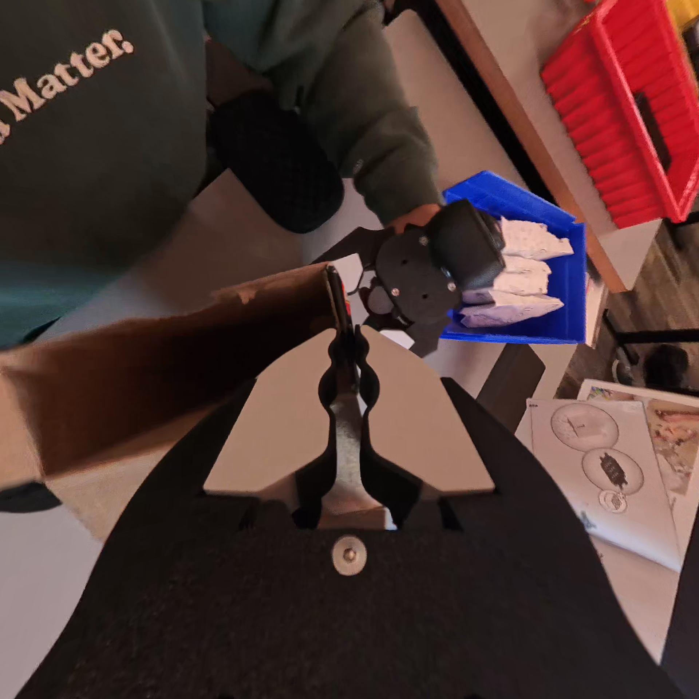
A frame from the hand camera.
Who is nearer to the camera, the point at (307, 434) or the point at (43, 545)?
The point at (307, 434).
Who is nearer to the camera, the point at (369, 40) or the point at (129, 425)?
The point at (129, 425).
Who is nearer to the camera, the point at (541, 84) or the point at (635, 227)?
The point at (541, 84).
